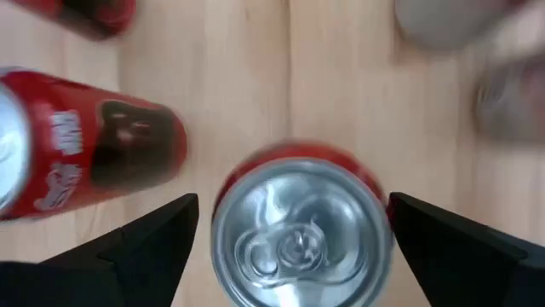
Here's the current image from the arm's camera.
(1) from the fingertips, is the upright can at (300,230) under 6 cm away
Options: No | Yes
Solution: Yes
